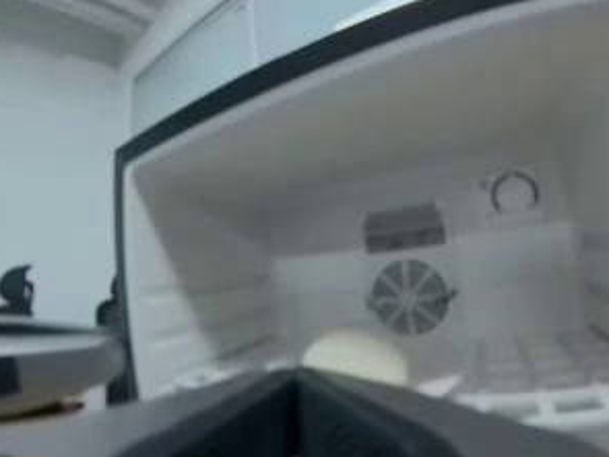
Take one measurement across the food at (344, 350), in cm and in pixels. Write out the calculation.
Actual span ≈ 6.6 cm
Edges: (309, 343), (406, 363)
Span in pixels = √((406 − 309)² + (363 − 343)²) = 99 px
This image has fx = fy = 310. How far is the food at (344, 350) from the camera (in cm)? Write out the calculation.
Depth = focal length × actual span ÷ span in pixels = 310 × 6.6 ÷ 99 = 20.7 cm
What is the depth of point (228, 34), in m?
1.266
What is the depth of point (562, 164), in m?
0.225
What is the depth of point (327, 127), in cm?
20.6
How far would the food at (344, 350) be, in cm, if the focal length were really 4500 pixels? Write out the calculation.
Depth = focal length × actual span ÷ span in pixels = 4500 × 6.6 ÷ 99 = 300.0 cm
